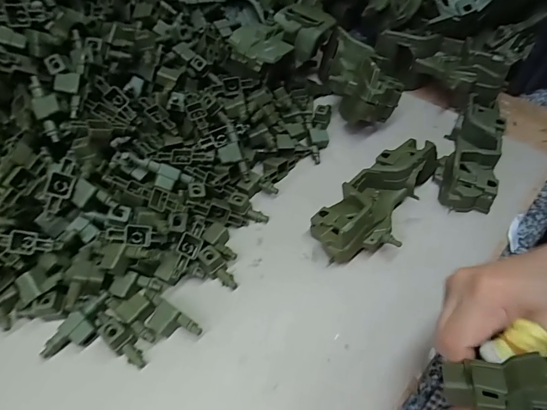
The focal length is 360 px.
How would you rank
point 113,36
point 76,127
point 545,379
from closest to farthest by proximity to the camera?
point 545,379 < point 76,127 < point 113,36

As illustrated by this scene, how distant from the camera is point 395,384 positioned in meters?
0.288

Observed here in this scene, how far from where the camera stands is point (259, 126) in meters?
0.442

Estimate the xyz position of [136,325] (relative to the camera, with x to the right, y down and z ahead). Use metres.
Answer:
(-0.119, 0.105, 0.322)

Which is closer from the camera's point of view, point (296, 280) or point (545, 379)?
point (545, 379)

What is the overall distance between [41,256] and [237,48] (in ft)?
1.014

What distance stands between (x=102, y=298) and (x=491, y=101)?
1.704 feet

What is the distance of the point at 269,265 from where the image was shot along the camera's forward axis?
1.191 feet

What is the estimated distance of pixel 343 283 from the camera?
0.343 meters

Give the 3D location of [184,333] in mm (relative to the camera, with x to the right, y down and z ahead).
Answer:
(-78, 113, 323)

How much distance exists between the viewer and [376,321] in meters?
0.317

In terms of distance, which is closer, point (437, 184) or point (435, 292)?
point (435, 292)

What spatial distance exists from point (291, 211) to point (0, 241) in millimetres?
280

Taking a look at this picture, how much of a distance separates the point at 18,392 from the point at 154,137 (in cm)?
26.7

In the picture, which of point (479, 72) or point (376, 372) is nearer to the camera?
point (376, 372)

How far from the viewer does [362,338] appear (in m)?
0.311

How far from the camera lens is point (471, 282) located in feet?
0.735

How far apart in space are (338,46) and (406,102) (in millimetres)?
123

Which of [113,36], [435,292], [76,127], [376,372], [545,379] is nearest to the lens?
[545,379]

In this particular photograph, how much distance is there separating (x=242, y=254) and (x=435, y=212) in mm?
217

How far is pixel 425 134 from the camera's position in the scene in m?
0.486

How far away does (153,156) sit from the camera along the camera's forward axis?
40.7 centimetres

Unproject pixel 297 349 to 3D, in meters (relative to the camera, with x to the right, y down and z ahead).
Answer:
(0.021, 0.125, 0.313)
